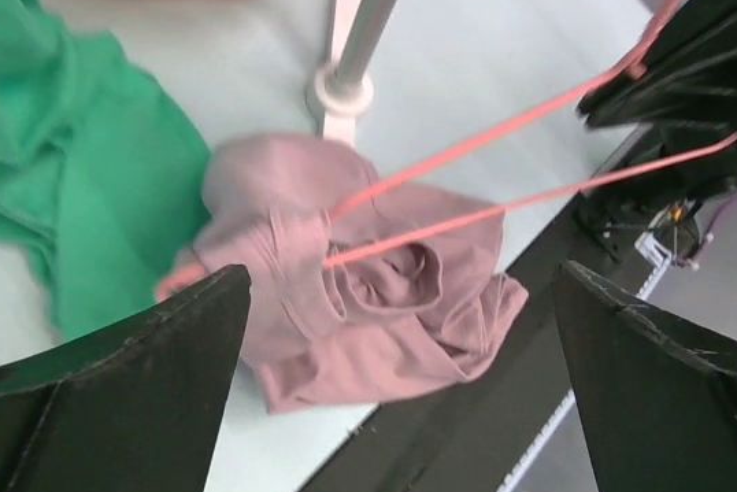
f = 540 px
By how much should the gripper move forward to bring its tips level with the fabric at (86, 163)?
Estimated 0.172m.
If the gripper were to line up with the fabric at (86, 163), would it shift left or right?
Left, that's it.
